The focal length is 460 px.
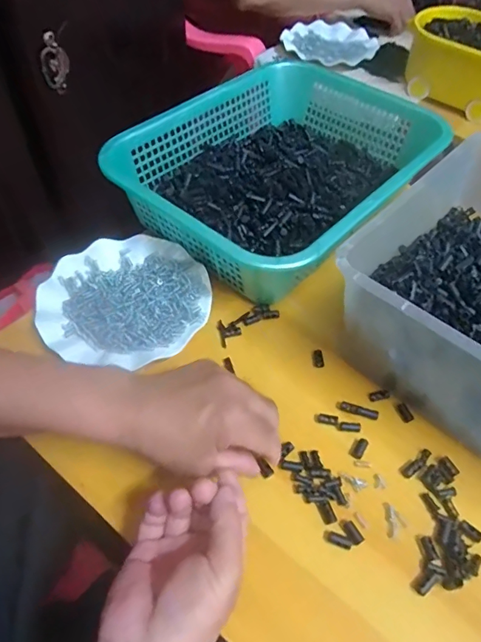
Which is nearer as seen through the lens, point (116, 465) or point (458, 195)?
point (116, 465)

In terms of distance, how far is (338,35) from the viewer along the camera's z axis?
0.960 m

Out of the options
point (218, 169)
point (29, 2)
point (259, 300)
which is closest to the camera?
point (259, 300)

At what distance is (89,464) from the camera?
1.352 feet

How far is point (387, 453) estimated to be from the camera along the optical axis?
16.67 inches

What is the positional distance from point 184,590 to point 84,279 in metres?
0.358

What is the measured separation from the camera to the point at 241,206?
556 mm

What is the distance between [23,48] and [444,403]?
2.443 feet

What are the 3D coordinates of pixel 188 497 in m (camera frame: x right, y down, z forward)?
(-0.036, 0.121, 0.318)

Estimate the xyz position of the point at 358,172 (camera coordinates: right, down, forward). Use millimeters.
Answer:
(168, -210, 654)

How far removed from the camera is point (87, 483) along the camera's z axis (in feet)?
1.322

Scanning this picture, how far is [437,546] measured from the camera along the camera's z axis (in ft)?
1.229

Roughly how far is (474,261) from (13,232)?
2.702 feet

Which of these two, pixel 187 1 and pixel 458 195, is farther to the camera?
pixel 187 1

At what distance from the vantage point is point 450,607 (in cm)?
35.1

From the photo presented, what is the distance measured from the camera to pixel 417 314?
1.137ft

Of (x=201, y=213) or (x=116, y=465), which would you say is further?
(x=201, y=213)

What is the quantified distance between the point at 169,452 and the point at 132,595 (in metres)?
0.091

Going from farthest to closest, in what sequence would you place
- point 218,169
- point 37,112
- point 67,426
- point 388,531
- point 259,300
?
point 37,112
point 218,169
point 259,300
point 388,531
point 67,426

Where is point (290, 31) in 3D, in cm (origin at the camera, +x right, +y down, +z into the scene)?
(10.3, -59.6, 94.8)

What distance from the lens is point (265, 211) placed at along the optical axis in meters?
0.545

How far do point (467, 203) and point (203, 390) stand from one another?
1.378 ft

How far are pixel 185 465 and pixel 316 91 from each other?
0.597 m
